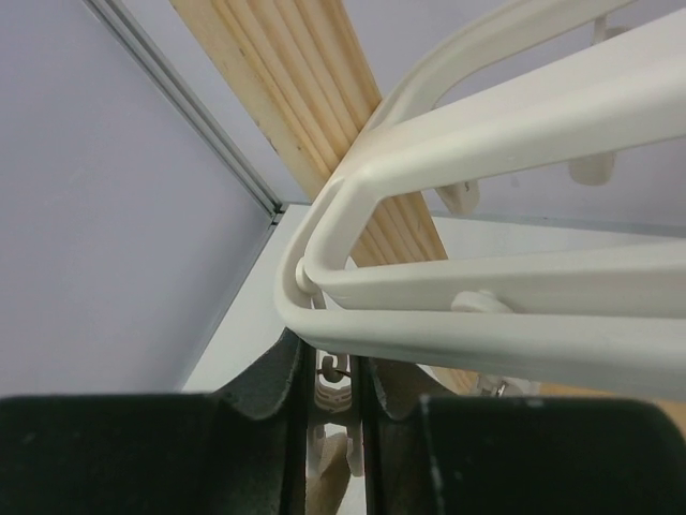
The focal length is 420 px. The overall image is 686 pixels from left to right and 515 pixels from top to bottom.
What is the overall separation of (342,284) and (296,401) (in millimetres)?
37

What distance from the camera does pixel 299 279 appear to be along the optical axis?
0.118 metres

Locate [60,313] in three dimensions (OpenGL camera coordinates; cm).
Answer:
(-40.3, -7.9, -59.4)

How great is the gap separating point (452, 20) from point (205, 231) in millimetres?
549

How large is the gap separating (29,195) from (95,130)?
0.129 meters

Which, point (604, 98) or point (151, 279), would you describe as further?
point (151, 279)

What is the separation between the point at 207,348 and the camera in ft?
2.376

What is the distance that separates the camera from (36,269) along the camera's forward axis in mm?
564

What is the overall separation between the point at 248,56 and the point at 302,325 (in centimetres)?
7.6

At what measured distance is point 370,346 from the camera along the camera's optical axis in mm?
90

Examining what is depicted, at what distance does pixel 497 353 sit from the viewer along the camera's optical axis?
0.069 meters

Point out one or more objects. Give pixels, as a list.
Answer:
- white clip (334, 395)
- hanger (516, 118)

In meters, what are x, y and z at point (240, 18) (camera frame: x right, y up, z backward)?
(-0.027, 0.064, -0.111)

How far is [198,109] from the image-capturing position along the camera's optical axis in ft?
2.321

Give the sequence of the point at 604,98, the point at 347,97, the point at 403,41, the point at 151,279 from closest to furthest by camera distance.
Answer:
the point at 604,98 → the point at 347,97 → the point at 403,41 → the point at 151,279

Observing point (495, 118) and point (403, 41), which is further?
point (403, 41)

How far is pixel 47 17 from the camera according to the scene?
1.762ft

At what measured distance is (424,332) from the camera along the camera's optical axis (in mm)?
78
